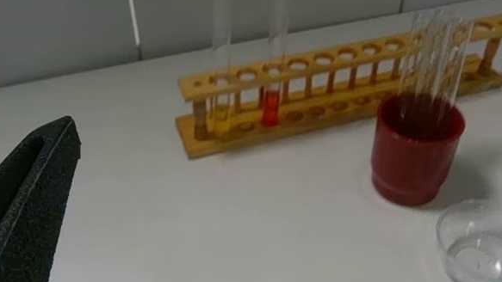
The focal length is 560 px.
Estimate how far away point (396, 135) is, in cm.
50.8
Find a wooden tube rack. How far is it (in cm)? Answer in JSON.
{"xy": [325, 70], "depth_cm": 57.9}
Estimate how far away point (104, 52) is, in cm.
75.6
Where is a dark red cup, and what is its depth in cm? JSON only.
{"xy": [412, 144], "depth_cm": 50.1}
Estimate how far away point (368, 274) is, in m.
0.49
